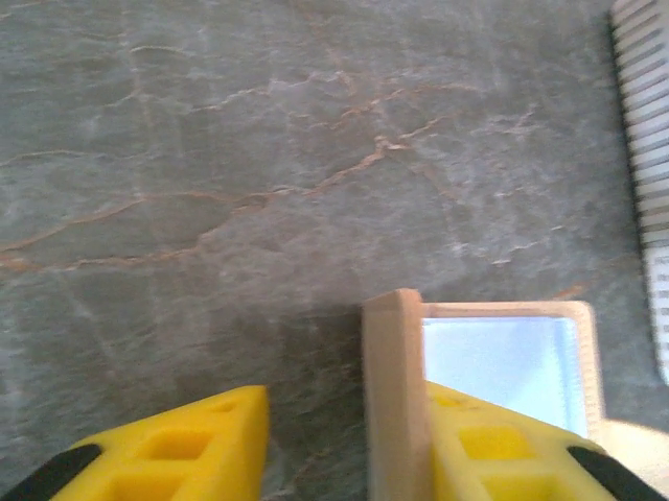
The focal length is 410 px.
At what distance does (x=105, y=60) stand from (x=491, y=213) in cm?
15.7

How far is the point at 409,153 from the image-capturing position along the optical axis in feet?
0.539

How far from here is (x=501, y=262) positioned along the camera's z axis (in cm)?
18.1

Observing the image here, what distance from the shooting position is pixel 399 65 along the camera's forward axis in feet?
0.555

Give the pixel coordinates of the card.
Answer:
[502,360]

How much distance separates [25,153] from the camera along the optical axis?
0.101 m

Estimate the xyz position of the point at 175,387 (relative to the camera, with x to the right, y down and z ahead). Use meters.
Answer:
(-0.041, 0.037, 0.110)

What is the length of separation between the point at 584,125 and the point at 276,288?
21.3cm

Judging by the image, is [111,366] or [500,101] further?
[500,101]

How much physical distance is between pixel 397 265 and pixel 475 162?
0.067 m

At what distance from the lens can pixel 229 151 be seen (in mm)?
128

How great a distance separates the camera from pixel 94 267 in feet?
0.344

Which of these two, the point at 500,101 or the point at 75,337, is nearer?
the point at 75,337

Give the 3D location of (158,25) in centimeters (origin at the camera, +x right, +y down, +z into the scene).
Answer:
(-5.1, -6.8, 12.2)

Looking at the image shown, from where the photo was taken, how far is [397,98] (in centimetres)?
16.6

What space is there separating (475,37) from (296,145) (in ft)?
0.397

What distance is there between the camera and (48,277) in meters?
0.100

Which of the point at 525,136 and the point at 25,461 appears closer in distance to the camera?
the point at 25,461
